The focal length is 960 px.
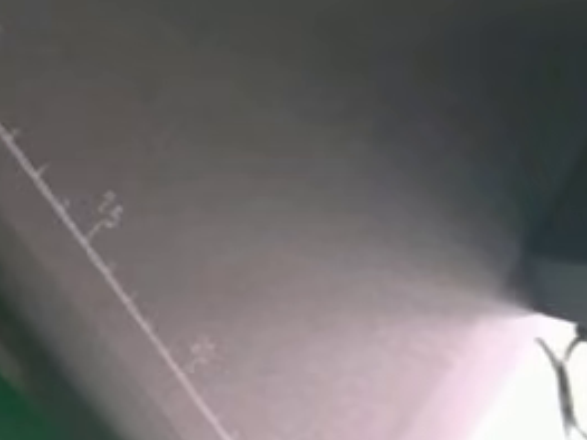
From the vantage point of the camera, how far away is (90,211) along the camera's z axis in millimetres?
198

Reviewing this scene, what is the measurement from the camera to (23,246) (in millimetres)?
188

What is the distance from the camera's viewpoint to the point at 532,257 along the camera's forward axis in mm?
344

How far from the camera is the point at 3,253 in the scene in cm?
18.6

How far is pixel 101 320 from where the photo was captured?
205 mm

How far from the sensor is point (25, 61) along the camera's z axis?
0.592 feet

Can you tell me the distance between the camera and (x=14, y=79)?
0.588 feet
